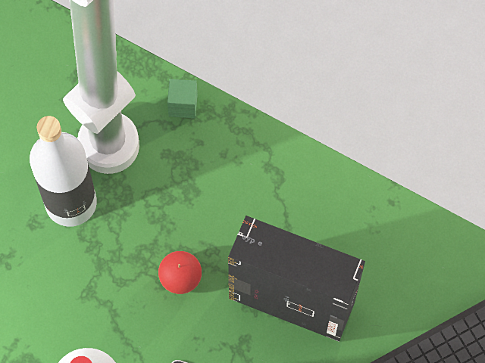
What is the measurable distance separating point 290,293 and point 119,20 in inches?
57.45

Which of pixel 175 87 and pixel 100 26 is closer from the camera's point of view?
pixel 100 26

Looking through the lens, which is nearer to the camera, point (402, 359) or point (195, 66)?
point (402, 359)

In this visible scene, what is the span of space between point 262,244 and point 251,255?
0.071 feet

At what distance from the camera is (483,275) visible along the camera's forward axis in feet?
7.735

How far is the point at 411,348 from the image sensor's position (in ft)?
7.559

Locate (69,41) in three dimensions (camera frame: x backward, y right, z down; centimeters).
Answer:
(-248.0, -26.3, -21.2)

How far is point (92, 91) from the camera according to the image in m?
2.145

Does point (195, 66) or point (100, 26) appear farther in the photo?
point (195, 66)

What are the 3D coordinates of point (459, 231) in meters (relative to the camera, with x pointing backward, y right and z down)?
(-2.380, 0.316, 0.073)

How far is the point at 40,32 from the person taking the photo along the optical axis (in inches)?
97.81

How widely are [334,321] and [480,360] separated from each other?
8.97 inches

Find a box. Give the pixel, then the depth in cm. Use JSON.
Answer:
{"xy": [293, 277], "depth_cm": 213.9}

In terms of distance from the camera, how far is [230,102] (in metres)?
2.447

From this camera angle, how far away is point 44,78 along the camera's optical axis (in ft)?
8.069

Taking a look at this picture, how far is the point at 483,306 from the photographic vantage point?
232.8 cm

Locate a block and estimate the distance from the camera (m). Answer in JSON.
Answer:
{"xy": [182, 98], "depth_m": 2.390}

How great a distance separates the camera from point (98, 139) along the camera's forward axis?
232.8 cm

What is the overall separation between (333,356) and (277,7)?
1369 millimetres
